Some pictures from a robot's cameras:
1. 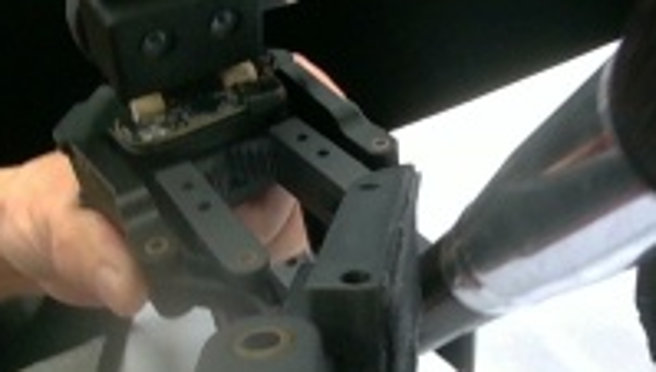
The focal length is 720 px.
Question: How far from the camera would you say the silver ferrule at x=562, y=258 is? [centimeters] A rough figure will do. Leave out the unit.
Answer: 8

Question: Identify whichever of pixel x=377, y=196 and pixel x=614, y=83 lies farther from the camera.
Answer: pixel x=377, y=196

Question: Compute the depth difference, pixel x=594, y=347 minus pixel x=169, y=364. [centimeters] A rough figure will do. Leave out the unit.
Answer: -11

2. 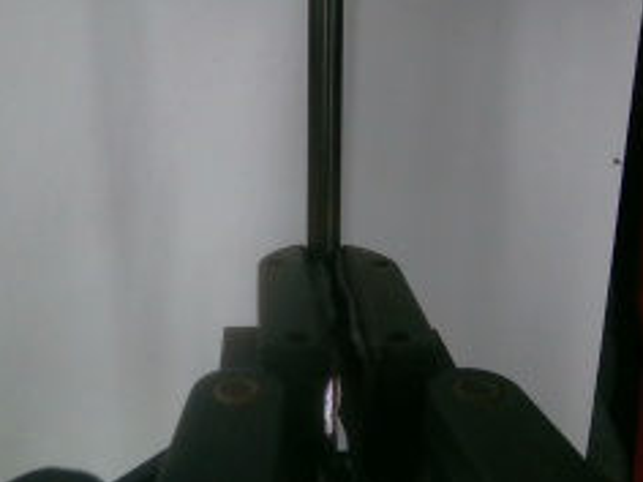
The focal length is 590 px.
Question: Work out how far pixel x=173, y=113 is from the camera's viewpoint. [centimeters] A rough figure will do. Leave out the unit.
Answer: 16

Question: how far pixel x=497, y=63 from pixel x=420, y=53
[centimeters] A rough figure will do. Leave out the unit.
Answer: 2

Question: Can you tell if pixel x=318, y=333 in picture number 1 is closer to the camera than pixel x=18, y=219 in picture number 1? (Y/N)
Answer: Y.

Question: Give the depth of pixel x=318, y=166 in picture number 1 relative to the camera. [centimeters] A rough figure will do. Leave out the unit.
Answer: 20

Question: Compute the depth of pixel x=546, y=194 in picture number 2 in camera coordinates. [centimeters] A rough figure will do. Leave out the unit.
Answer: 18

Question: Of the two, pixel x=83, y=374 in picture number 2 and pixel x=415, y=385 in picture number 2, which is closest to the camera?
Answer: pixel x=415, y=385 in picture number 2

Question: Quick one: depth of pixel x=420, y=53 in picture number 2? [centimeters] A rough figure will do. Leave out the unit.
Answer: 18

